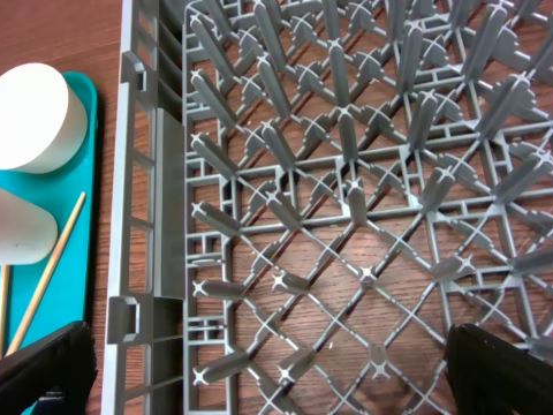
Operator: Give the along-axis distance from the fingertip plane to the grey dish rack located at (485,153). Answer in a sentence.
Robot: To be level with the grey dish rack, the gripper must still advance 8.3 inches.
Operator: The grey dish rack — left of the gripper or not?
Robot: No.
